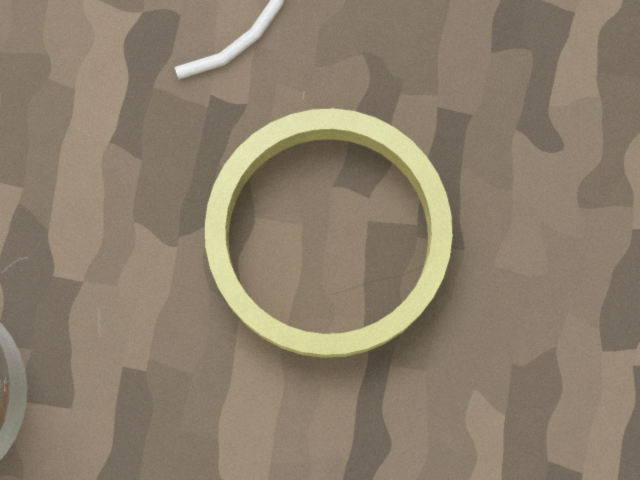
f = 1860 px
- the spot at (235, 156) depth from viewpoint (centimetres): 68.7
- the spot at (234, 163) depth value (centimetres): 68.7
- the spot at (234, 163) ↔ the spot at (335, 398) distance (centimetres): 9.7
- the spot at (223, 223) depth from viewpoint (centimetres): 68.5
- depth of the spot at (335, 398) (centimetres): 70.1
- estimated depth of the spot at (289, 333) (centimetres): 68.0
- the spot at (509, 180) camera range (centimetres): 71.0
